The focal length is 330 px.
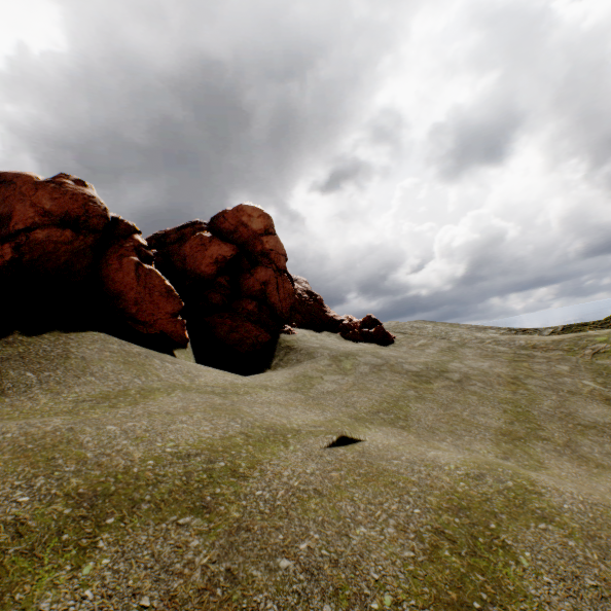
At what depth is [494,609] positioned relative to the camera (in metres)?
3.07

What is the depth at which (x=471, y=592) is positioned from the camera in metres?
3.18

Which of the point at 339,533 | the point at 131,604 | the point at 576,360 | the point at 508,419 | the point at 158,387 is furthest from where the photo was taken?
the point at 576,360

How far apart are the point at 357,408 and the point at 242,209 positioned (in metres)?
14.9

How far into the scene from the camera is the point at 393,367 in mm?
13998

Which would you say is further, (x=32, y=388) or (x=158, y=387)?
(x=158, y=387)

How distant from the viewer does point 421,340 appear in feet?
65.2

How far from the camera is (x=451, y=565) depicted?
11.3 feet

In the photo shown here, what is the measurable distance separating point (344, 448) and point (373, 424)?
276cm

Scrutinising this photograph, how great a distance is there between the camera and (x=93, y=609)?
2605 mm

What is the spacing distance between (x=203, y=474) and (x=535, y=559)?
4004 millimetres

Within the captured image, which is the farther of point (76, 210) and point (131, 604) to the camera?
point (76, 210)

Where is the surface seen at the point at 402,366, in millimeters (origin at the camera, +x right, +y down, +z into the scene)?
(4233, 2681, 14228)

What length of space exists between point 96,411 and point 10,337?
3.64 m

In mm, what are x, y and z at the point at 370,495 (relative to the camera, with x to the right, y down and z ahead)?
(873, 2537, 4340)

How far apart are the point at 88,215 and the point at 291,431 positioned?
959 centimetres

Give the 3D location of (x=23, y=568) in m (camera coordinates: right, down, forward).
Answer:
(-2.41, 2.25, 2.80)

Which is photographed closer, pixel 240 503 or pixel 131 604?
pixel 131 604

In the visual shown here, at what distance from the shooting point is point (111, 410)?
581 cm

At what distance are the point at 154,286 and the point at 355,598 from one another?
1068cm

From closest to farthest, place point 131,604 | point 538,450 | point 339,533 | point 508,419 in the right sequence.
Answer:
point 131,604 → point 339,533 → point 538,450 → point 508,419

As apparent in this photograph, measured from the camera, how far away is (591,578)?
3.47 meters

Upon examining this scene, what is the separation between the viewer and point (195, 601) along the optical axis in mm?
2750
